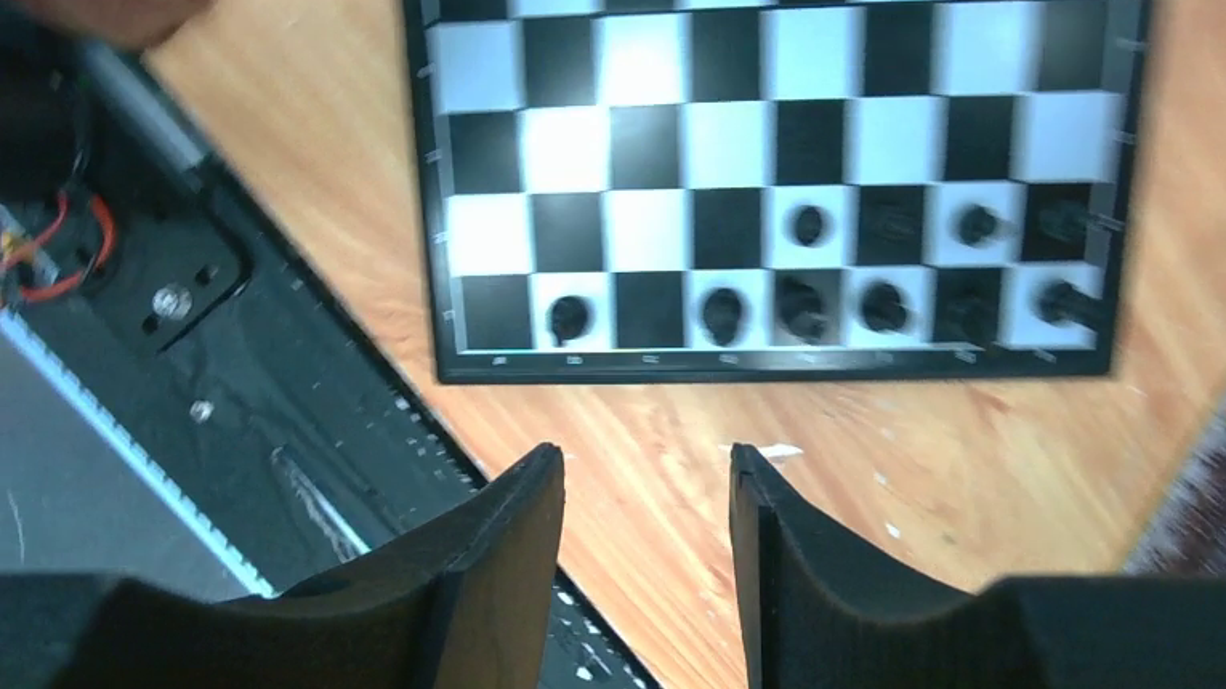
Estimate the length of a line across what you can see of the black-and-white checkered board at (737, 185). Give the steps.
Actual span ≈ 27.3 cm
Edges: (422, 185), (1130, 185)
Span in pixels = 1130 − 422 = 708 px
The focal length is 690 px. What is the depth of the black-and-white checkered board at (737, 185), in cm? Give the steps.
Distance from the camera = focal length × actual span ÷ span in pixels = 690 × 27.3 ÷ 708 = 26.6 cm
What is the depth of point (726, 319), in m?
0.277
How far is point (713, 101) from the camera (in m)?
0.258
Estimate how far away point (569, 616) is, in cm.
33.3
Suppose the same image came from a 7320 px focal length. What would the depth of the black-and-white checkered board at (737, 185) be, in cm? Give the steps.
Distance from the camera = focal length × actual span ÷ span in pixels = 7320 × 27.3 ÷ 708 = 282.3 cm
